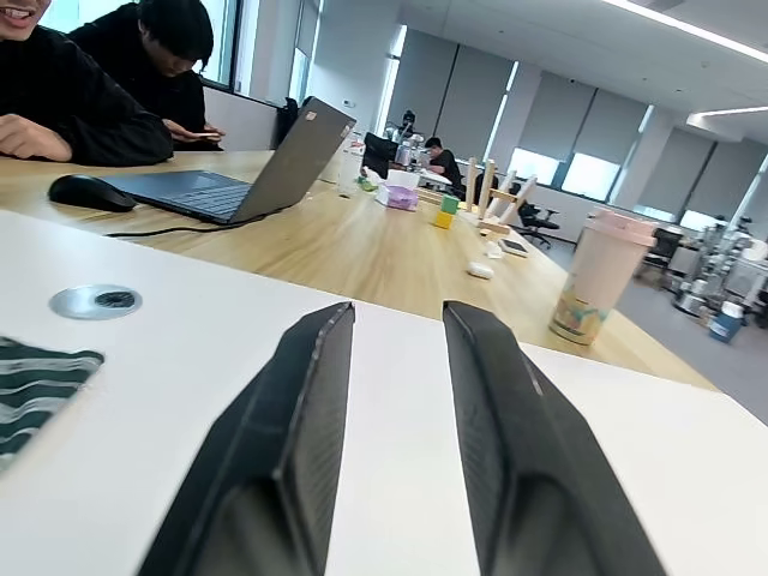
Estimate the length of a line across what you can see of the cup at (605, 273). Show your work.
True size ≈ 17.5 cm
Edge pixels: (581, 343), (626, 216)
Size in pixels = √((626 - 581)² + (343 - 216)²) = 135 px
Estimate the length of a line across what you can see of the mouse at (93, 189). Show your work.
True size ≈ 4.3 cm
Edge pixels: (90, 208), (95, 177)
Size in pixels = √((95 - 90)² + (208 - 177)²) = 31 px
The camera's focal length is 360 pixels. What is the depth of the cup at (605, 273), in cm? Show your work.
Depth = focal length · true size / size in pixels = 360 · 17.5 / 135 = 46.7 cm
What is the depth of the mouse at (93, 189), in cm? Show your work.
Depth = focal length · true size / size in pixels = 360 · 4.3 / 31 = 49.9 cm
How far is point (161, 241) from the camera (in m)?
0.471
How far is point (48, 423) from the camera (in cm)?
18.8
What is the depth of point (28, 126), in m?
0.620
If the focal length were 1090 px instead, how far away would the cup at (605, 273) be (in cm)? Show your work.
Depth = focal length · true size / size in pixels = 1090 · 17.5 / 135 = 141.3 cm
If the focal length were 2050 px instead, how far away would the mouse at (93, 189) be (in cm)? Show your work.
Depth = focal length · true size / size in pixels = 2050 · 4.3 / 31 = 284.4 cm
